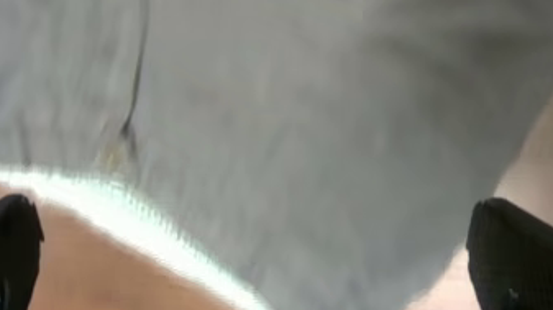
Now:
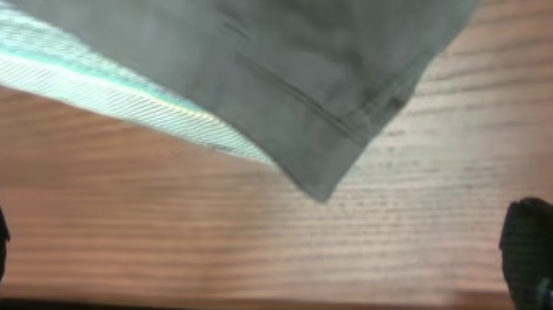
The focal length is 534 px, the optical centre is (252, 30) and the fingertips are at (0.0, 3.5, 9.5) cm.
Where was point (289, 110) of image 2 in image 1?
[307, 307]
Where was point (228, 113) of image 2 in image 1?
[267, 294]
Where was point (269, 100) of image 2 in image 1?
[294, 295]
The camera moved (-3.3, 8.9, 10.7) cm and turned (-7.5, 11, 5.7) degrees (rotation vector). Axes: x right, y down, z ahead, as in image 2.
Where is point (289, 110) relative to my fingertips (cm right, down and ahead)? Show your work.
Same point in image 1: (307, 307)
Lens distortion: small
Without the rotation = (307, 307) rotated by (7.5, -11, -5.7) degrees = (226, 221)
Disparity in y = 221 − 110 = 111 px
Pixels from centre = 221 − 30 = 191 px
Depth = (focal length × move down − pixels from centre × move ahead) ÷ disparity = (534 × 8.9 − 191 × 10.7) ÷ 111 = (4752.6 − 2043.7) ÷ 111 = 2708.9 ÷ 111 = 24.4 cm
Right of the camera = (x − centre x) × depth ÷ focal length = (289 − 252) × 24.4 ÷ 534 = 1.7 cm
Down from the camera = (y − centre y) × depth ÷ focal length = (110 − 30) × 24.4 ÷ 534 = 3.7 cm
From the fingertips = (right, down, depth) − fingertips = (1.7, 3.7, 24.4) − (0.0, 3.5, 9.5) = (1.7, 0.2, 14.9) cm
Would the fingertips close on that exact spot? no
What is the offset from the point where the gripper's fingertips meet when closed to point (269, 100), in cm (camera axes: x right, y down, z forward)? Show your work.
Same point in image 1: (294, 295)
Lens distortion: small
Without the rotation = (294, 295) rotated by (7.5, -11, -5.7) degrees = (213, 212)
Disparity in y = 212 − 100 = 112 px
Pixels from centre = 212 − 30 = 182 px
Depth = (focal length × move down − pixels from centre × move ahead) ÷ disparity = (534 × 8.9 − 182 × 10.7) ÷ 112 = (4752.6 − 1947.4) ÷ 112 = 2805.2 ÷ 112 = 25.0 cm
Right of the camera = (x − centre x) × depth ÷ focal length = (269 − 252) × 25.0 ÷ 534 = 0.8 cm
Down from the camera = (y − centre y) × depth ÷ focal length = (100 − 30) × 25.0 ÷ 534 = 3.3 cm
From the fingertips = (right, down, depth) − fingertips = (0.8, 3.3, 25.0) − (0.0, 3.5, 9.5) = (0.8, -0.2, 15.5) cm
Would the fingertips close on that exact spot? no
